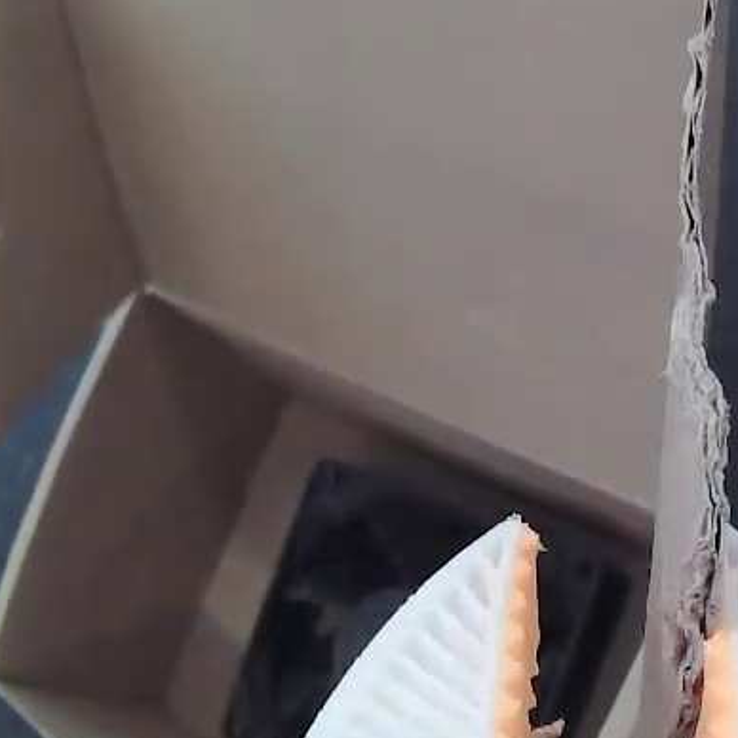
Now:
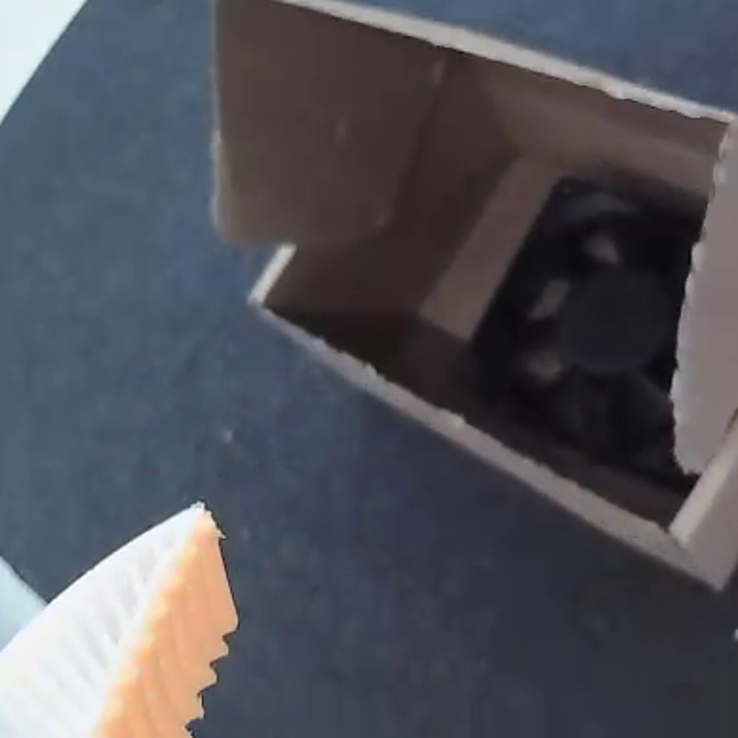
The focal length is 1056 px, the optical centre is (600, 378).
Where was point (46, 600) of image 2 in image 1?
out of view
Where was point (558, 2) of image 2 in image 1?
hidden
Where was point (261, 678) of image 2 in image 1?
out of view
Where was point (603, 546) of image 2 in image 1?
out of view
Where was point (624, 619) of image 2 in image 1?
out of view
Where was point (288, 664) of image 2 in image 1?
out of view
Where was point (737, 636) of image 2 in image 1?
out of view
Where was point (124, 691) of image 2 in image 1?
on the gripper
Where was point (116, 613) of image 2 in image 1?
on the gripper
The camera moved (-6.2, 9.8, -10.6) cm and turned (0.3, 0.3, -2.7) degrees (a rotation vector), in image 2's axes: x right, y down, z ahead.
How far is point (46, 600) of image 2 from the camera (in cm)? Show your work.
Same point in image 1: out of view, so can't triangulate
Depth by eye ≈ 43.0 cm
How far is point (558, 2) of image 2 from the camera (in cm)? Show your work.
Same point in image 1: hidden, so can't triangulate
Depth by eye ≈ 47.7 cm
